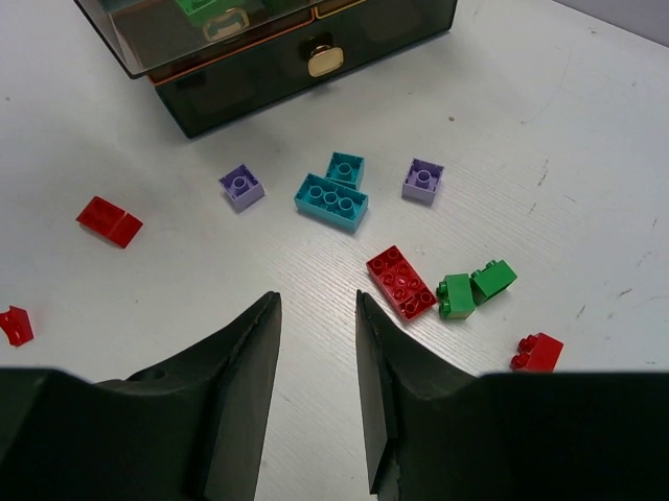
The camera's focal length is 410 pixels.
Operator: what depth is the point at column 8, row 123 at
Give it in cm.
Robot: roughly 48.2 centimetres
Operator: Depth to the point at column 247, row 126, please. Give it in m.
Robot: roughly 0.452 metres
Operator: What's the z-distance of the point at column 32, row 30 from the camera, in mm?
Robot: roughly 538 millimetres
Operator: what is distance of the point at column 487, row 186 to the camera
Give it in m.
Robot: roughly 0.403 metres
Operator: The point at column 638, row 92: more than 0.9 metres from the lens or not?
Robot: no
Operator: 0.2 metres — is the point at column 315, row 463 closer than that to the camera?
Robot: no
